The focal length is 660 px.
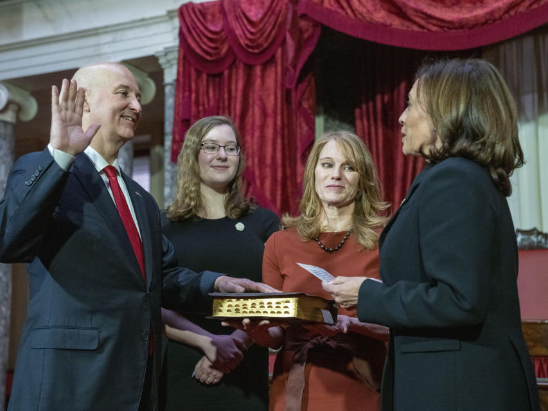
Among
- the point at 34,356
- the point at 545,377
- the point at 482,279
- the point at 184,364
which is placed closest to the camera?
the point at 482,279

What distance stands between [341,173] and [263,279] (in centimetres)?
48

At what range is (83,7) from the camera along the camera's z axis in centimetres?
611

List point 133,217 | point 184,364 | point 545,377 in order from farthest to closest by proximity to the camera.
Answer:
point 545,377, point 184,364, point 133,217

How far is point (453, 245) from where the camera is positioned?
1.45 metres

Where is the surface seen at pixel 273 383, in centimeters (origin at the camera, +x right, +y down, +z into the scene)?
(0, 59, 219)

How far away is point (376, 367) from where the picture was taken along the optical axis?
2094mm

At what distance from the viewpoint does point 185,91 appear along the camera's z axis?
547 cm

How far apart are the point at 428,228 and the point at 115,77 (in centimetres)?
129

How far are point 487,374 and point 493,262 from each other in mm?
249

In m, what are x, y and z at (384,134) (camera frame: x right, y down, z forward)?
(0.91, -0.59, 5.47)

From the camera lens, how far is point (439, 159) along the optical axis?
64.0 inches

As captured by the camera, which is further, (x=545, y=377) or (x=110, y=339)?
(x=545, y=377)

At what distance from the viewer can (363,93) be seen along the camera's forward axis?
18.2 ft

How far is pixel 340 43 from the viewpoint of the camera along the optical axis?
5.49 meters

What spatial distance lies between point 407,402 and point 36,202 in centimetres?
106

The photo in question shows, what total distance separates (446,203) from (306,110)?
3.63m

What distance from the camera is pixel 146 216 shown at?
7.13ft

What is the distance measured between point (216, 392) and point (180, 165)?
1.00 m

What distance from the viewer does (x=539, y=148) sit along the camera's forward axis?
5231 millimetres

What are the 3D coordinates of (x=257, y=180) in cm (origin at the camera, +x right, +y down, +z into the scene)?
(-13, -19, 519)

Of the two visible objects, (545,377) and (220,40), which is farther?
(220,40)
